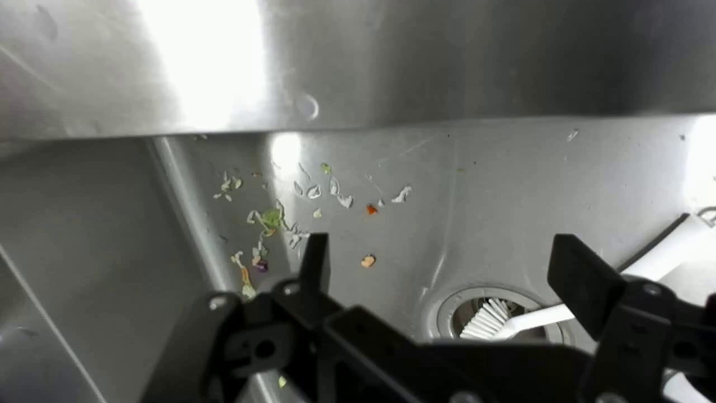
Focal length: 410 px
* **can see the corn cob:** N.
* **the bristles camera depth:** 37.4 centimeters.
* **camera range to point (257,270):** 44.5 centimeters.
